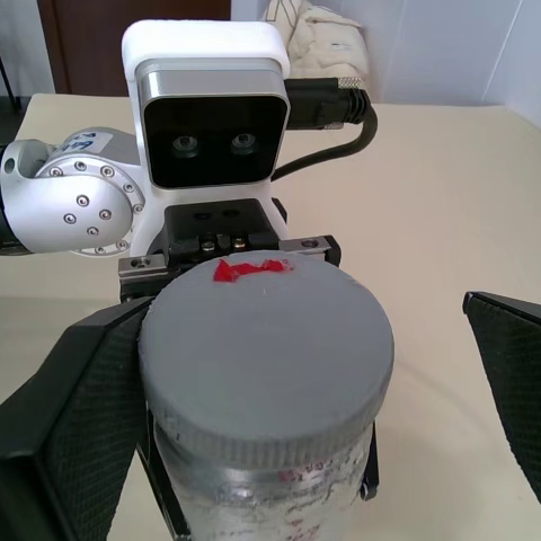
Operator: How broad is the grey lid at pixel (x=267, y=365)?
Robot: 4.6 centimeters
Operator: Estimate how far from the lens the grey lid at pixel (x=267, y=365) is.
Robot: 7.9 centimeters
